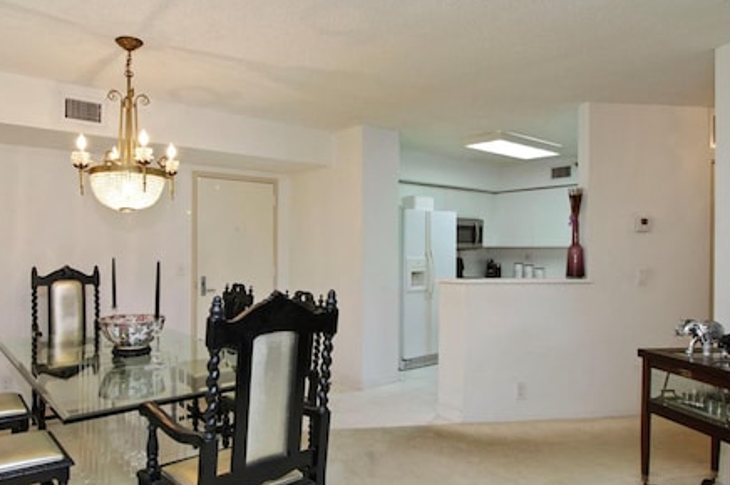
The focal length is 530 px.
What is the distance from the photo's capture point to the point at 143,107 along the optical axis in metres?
3.90

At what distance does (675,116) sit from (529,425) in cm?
268

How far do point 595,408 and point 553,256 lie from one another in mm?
2868

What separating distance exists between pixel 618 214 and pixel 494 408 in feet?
5.81

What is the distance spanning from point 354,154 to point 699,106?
9.02ft

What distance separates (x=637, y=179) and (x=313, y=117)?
8.57 feet

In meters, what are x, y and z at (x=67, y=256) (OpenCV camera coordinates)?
(-2.43, 0.12, 4.09)

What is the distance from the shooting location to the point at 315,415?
194 cm

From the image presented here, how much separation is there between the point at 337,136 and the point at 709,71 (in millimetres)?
2880

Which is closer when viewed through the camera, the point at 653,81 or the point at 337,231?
the point at 653,81

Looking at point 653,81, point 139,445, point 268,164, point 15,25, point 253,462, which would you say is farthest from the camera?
point 268,164

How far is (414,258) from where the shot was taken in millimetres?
5753

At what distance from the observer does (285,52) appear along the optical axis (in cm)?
311

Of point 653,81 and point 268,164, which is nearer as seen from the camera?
point 653,81

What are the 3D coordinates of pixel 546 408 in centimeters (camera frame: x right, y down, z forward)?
(138, 129, 428)

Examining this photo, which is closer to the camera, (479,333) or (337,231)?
(479,333)

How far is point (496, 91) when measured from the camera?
4.04 metres

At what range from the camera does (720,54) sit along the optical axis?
131 inches

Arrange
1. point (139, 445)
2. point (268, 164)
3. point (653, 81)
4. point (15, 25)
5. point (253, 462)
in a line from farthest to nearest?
1. point (268, 164)
2. point (653, 81)
3. point (139, 445)
4. point (15, 25)
5. point (253, 462)

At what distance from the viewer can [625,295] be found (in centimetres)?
441

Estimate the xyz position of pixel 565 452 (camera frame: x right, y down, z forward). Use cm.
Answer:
(126, 135, 356)

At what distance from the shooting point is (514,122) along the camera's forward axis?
16.6ft

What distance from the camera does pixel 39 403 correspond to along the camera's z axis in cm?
309
